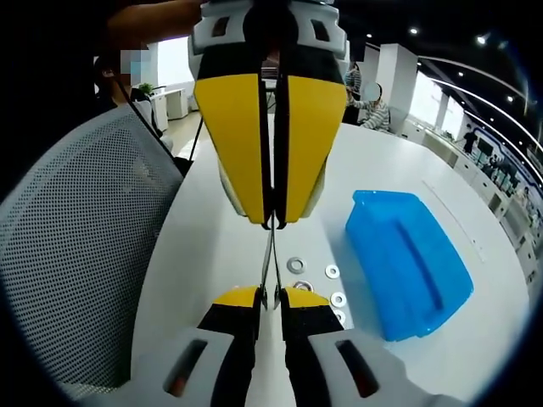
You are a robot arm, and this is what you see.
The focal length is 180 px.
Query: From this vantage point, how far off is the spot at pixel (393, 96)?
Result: 265.3 centimeters
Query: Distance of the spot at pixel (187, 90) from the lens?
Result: 324.2 centimeters
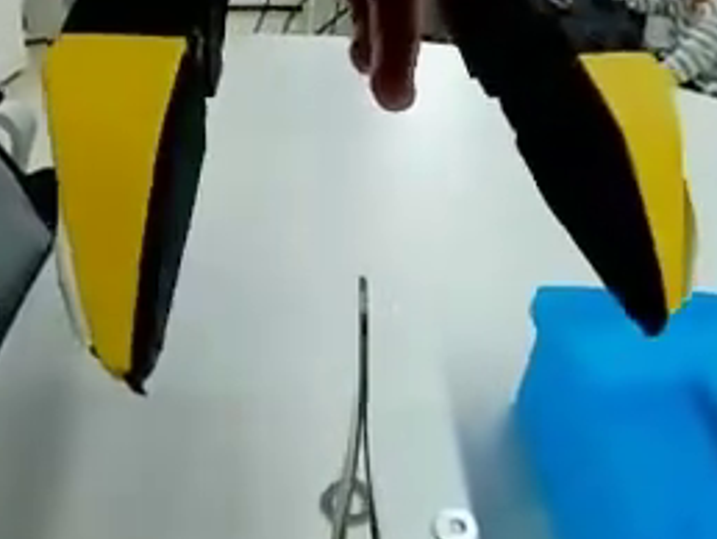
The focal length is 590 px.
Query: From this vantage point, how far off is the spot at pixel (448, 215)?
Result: 35.9 centimeters
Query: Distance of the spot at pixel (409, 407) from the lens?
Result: 22.9 centimeters
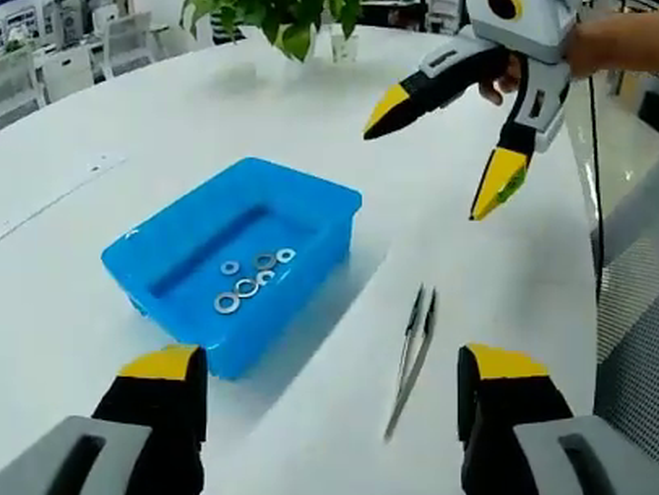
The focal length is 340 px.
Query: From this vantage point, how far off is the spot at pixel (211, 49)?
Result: 104.0 centimeters
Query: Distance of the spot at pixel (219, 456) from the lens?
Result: 16.2 centimeters
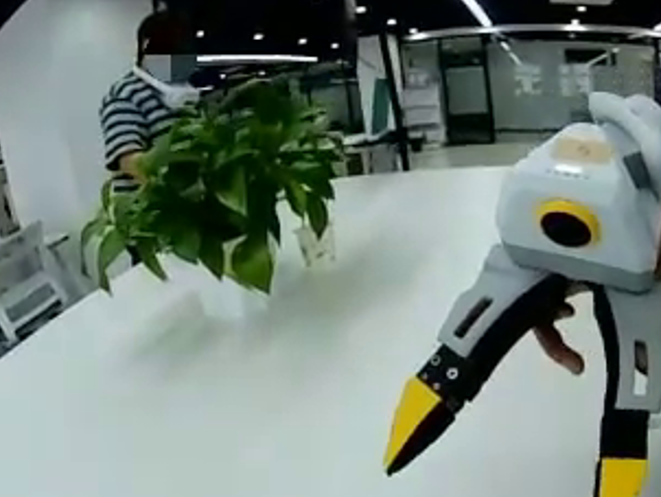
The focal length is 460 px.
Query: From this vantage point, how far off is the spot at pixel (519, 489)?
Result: 28.9 centimeters
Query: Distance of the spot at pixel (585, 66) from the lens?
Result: 511.6 centimeters
